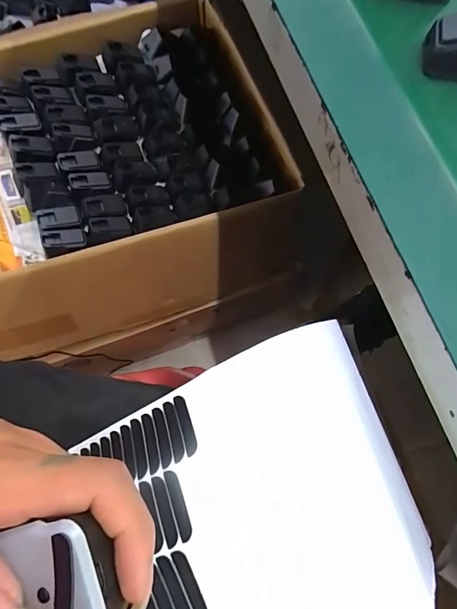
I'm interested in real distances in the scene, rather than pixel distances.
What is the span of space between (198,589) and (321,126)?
299 mm

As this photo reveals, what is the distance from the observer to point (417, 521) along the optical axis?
0.799 ft

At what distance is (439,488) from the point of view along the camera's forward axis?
798mm

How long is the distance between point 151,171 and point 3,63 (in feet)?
1.080

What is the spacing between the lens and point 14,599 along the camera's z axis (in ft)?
0.431

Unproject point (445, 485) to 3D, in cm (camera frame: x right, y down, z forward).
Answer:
(46.1, 38.3, 79.3)

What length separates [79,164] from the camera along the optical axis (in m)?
0.625

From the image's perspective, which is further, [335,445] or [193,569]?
[335,445]

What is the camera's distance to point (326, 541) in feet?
0.703

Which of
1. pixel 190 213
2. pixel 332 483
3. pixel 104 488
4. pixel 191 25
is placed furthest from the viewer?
pixel 191 25

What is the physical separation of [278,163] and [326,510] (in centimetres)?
52.5

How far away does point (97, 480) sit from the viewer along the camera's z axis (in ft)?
0.459

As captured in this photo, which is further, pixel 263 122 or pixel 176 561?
pixel 263 122

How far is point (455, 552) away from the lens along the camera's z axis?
0.783 meters

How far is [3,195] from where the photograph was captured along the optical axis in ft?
2.022

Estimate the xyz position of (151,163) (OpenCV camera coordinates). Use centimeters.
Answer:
(-12.8, -24.0, 63.4)

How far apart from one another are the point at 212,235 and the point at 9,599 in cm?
53.8

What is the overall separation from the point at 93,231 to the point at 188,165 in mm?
190

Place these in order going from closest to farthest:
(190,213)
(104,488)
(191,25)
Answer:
(104,488) → (190,213) → (191,25)

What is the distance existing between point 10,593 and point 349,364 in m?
0.215

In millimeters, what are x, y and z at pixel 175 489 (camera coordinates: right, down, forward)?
(-30, 106, 220)

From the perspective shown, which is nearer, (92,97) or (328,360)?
(328,360)

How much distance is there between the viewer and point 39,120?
64.2cm
